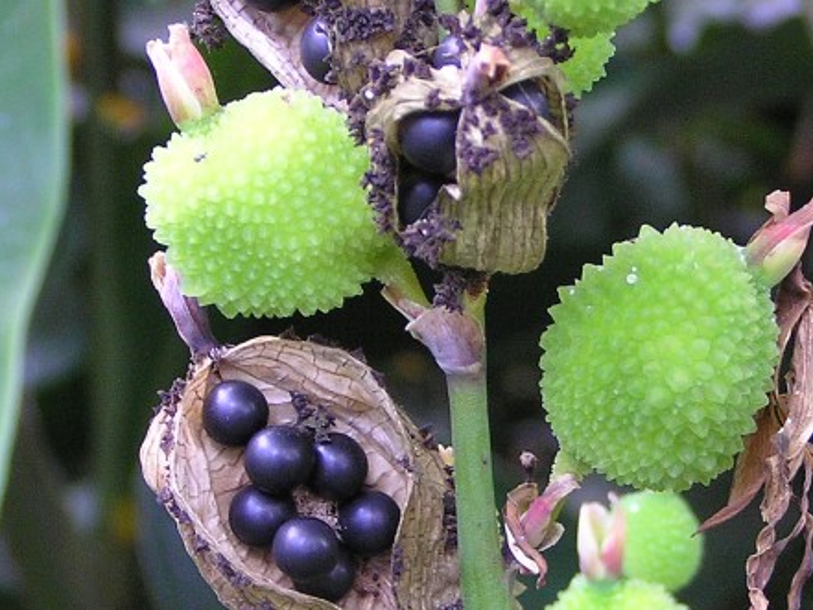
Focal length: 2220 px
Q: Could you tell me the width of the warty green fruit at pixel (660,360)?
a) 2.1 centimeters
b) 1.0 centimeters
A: a
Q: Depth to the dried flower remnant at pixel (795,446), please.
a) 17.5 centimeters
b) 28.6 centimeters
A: a
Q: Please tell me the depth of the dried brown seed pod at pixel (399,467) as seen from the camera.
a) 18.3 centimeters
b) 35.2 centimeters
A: a
